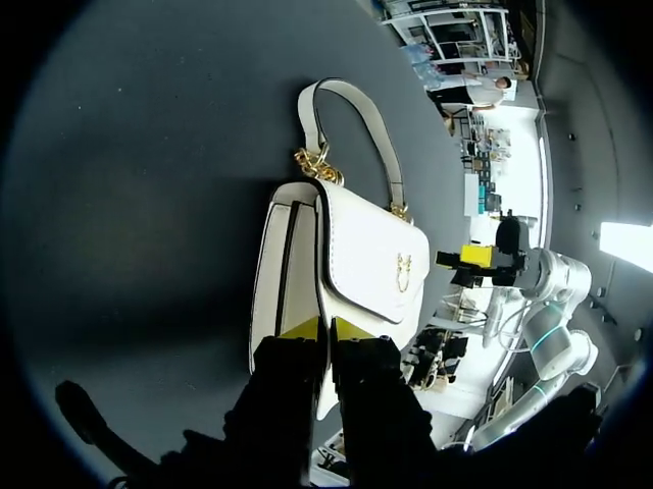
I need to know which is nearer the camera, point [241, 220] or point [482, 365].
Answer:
point [241, 220]
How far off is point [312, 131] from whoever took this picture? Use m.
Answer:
0.136
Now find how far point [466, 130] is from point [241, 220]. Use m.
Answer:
5.864
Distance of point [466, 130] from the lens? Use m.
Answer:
3.954
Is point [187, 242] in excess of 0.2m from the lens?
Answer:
No.
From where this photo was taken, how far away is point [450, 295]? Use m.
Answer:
4.362
